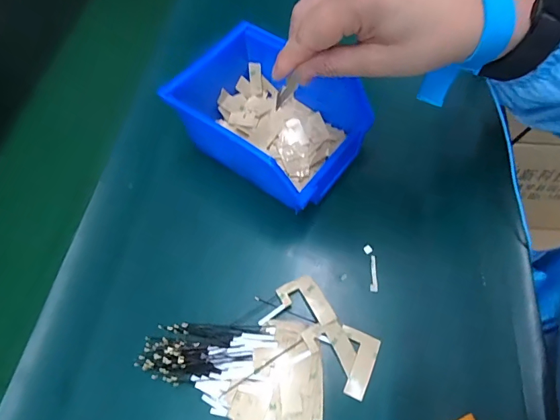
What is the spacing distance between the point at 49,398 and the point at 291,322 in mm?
168

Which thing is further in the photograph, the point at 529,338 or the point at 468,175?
the point at 468,175

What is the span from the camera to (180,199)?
14.23 inches

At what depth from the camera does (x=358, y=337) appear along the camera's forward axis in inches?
10.96

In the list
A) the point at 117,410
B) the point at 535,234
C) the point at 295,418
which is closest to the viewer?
the point at 295,418

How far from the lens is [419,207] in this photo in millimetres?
333

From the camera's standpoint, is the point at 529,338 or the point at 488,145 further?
the point at 488,145

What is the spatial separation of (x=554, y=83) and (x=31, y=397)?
0.392 m

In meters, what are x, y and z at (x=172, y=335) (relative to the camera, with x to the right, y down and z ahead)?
(-0.076, 0.090, 0.287)

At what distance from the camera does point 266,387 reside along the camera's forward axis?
25.6cm

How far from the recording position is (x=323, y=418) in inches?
10.01

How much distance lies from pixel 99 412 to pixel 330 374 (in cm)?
15.7

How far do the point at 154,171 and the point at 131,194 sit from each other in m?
0.030

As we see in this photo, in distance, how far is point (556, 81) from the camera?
0.239 m

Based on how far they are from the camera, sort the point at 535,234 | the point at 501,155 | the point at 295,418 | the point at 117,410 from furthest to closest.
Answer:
the point at 535,234 → the point at 501,155 → the point at 117,410 → the point at 295,418

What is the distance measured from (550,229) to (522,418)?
666 mm

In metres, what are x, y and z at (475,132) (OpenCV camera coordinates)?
(0.165, -0.066, 0.329)

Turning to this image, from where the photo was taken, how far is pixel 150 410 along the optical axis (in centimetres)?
27.6

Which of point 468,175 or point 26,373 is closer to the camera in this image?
point 26,373

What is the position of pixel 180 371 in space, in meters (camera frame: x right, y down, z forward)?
(-0.067, 0.109, 0.271)

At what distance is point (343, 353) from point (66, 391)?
0.190m

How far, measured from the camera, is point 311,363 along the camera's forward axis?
264 mm

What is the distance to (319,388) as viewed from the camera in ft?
0.850
